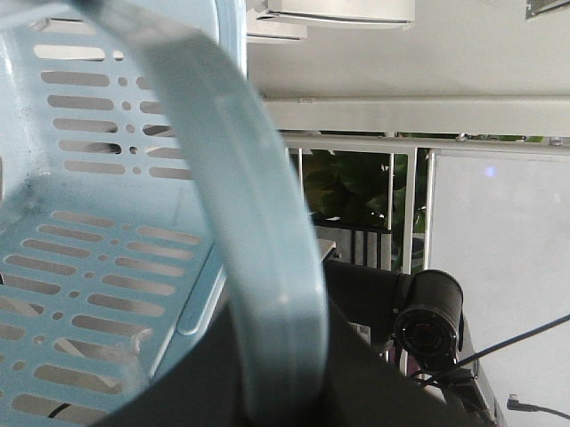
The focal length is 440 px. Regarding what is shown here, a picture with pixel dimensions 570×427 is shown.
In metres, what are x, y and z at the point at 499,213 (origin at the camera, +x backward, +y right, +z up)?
(-1.013, 0.514, -0.046)

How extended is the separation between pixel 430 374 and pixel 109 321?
1.083ft

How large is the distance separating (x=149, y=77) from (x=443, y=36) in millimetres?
1122

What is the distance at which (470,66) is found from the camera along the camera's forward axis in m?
1.057

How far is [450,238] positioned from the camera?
1061 millimetres

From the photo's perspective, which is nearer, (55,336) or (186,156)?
(186,156)

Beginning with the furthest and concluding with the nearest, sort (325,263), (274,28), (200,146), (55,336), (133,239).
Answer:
(274,28), (325,263), (133,239), (55,336), (200,146)

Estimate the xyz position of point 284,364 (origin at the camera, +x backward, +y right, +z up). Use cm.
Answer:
(-7.3, 0.2, -2.8)

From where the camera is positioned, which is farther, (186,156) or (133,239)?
(133,239)

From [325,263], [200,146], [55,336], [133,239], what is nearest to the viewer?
[200,146]

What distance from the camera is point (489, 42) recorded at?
1.033 meters

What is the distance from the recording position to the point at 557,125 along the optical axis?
103.1 centimetres

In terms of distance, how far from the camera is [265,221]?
0.237 ft

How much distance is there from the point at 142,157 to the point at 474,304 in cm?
100.2

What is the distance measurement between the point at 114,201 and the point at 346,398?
320 millimetres

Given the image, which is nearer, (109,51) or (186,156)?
(186,156)

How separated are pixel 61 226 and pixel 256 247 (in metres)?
0.318

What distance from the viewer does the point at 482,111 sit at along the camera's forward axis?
1.071 metres

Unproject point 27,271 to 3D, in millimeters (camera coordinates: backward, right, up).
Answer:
(-304, -170, -53)

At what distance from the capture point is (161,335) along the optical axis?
0.883ft

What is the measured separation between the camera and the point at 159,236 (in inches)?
13.32

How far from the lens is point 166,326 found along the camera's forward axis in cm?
27.3

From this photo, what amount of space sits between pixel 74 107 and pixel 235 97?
0.951 ft
